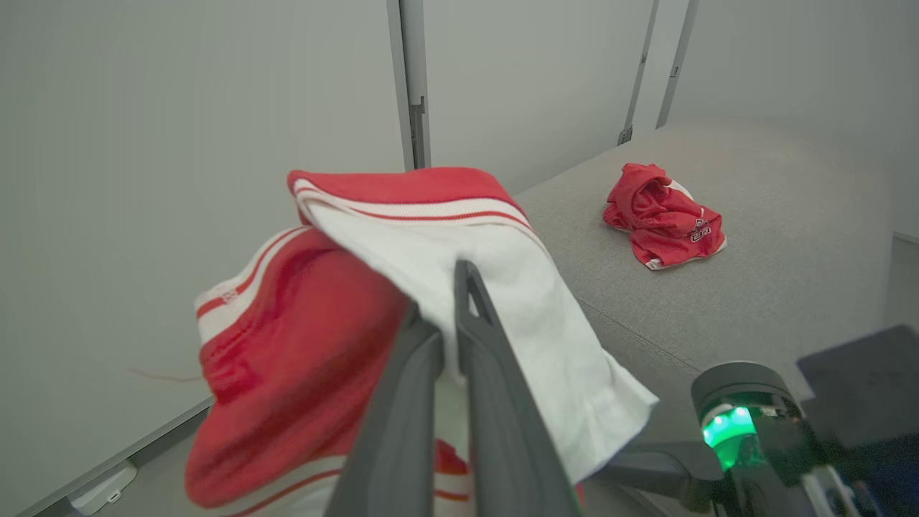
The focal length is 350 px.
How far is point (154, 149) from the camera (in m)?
0.45
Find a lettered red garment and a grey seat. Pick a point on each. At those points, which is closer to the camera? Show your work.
Lettered red garment: pixel (675, 227), depth ≈ 44.8 cm
Grey seat: pixel (767, 302), depth ≈ 40.1 cm
Compare the depths: 40.1 < 44.8
Closer to the camera: grey seat
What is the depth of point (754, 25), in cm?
104.5
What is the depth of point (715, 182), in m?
0.63
